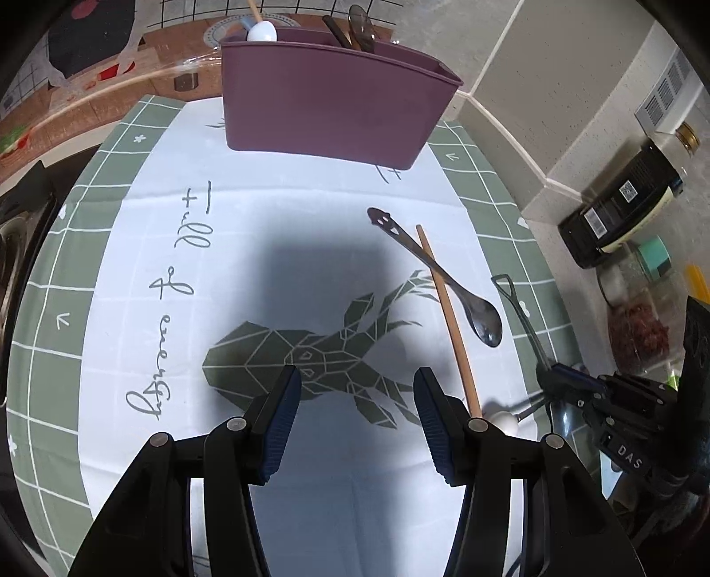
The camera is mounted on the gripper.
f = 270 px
Say the depth of point (x=365, y=416). Reply in plain English.
Answer: Its depth is about 13.5 centimetres.
Say the depth of point (x=182, y=157). Reply in plain English.
Answer: Its depth is about 18.1 centimetres.
Say the depth of point (x=149, y=179). Reply in plain English.
Answer: Its depth is about 16.1 centimetres.
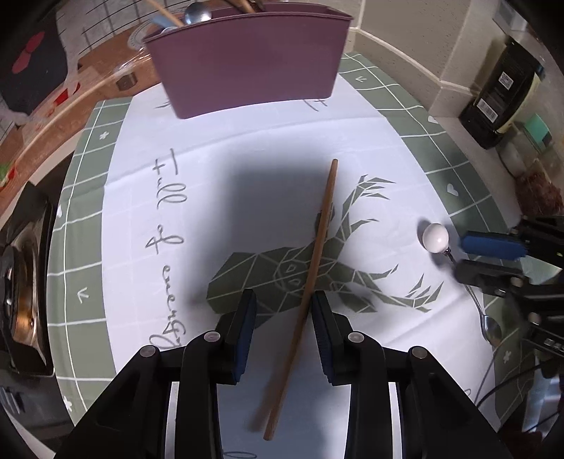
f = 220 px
Say the depth of point (x=313, y=361). Reply in plain English.
Answer: Its depth is about 11.4 centimetres.
Say the depth of point (x=205, y=167). Reply in plain English.
Answer: Its depth is about 16.3 centimetres.
Say the depth of point (x=276, y=348). Reply in plain English.
Answer: Its depth is about 11.7 centimetres.
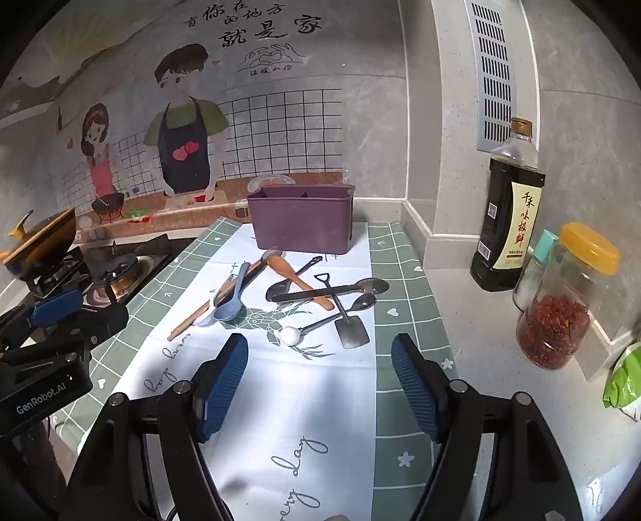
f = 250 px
Say the depth of point (x=301, y=373). Reply in plain English.
Answer: Its depth is about 23.6 centimetres.
Say the depth of point (x=404, y=412). Reply in plain English.
Answer: Its depth is about 18.8 centimetres.
Say the depth of point (x=367, y=332). Reply in plain English.
Answer: Its depth is about 27.9 centimetres.
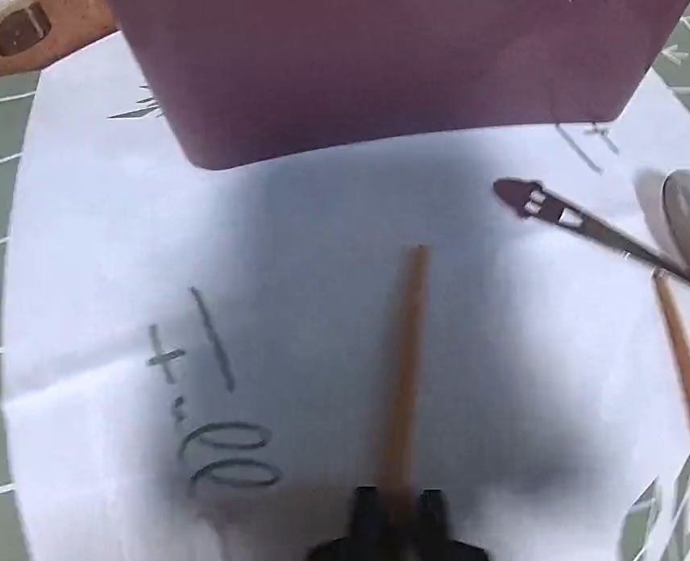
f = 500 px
Say the depth of point (x=164, y=438). Reply in plain English.
Answer: Its depth is about 13.0 centimetres.
Say the depth of point (x=24, y=340). Reply in plain English.
Answer: Its depth is about 14.5 centimetres.
Say the depth of point (x=498, y=246). Reply in plain English.
Answer: Its depth is about 15.2 centimetres.
